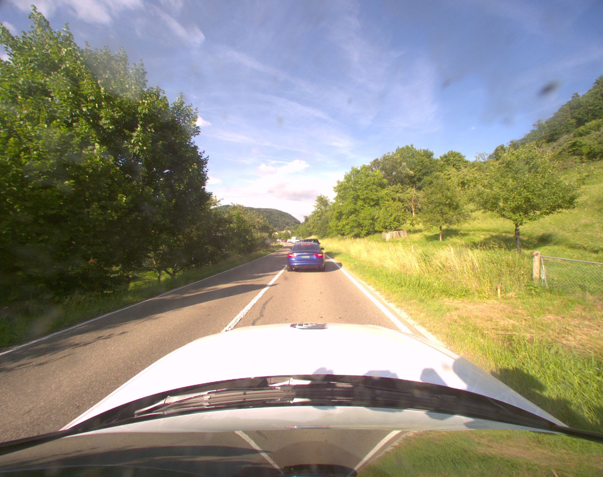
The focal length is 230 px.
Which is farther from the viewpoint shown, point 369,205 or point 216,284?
point 369,205

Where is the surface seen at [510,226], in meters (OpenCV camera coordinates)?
(15.94, -0.80, 17.54)

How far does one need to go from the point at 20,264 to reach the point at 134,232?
2438 millimetres

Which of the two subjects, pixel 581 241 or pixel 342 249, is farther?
pixel 342 249

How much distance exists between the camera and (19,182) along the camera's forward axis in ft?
14.4

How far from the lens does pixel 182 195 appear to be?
8905mm

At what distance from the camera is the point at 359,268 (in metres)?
10.4

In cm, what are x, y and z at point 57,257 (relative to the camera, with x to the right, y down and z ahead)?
(-602, 49, 547)

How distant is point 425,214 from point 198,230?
17.4 meters

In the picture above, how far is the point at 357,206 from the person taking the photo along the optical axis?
35278mm

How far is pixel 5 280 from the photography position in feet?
16.6

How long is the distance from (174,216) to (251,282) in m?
4.47

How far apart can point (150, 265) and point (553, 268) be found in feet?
61.9

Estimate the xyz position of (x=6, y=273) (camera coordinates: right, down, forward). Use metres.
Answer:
(-7.26, 0.87, 5.47)

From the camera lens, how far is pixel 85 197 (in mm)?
5808

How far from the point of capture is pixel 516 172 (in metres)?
10.2

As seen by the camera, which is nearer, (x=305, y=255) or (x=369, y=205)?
(x=305, y=255)

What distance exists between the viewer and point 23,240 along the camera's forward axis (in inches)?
182

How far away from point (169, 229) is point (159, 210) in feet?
6.99

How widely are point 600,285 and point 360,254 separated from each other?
11.1 meters

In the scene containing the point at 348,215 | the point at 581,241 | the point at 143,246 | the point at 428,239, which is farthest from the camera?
the point at 348,215

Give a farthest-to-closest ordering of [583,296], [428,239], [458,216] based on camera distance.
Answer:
[428,239] → [458,216] → [583,296]

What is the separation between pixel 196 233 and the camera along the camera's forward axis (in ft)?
54.2
